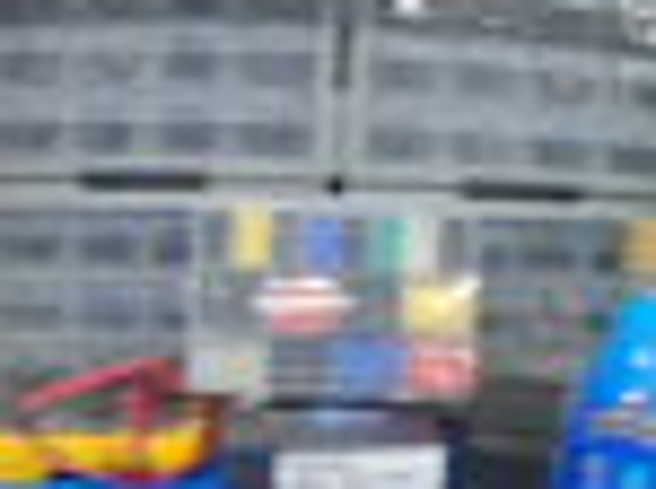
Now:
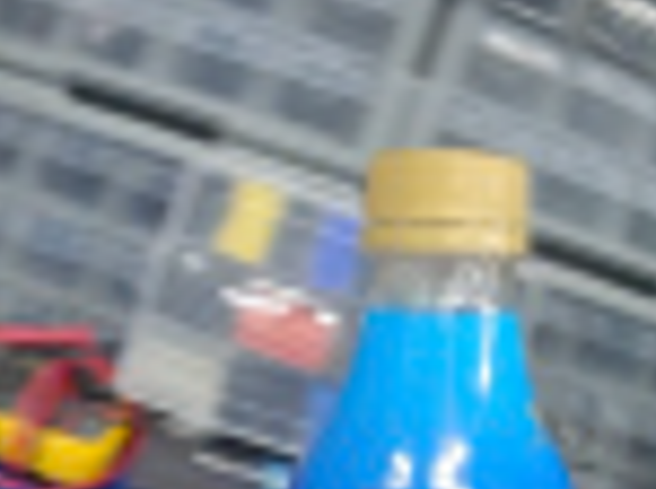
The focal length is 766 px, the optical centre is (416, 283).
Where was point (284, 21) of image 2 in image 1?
[228, 81]
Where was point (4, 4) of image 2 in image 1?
[7, 132]
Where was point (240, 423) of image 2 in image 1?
[287, 384]
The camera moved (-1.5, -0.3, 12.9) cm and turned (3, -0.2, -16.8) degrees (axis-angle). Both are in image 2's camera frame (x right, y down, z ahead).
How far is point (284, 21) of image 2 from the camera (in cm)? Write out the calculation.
Same point in image 1: (228, 81)
Lens distortion: too large to triangulate
Depth by eye ~ 40.6 cm
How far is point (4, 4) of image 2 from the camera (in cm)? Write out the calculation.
Same point in image 1: (7, 132)
Lens distortion: too large to triangulate
Depth by eye ~ 38.0 cm
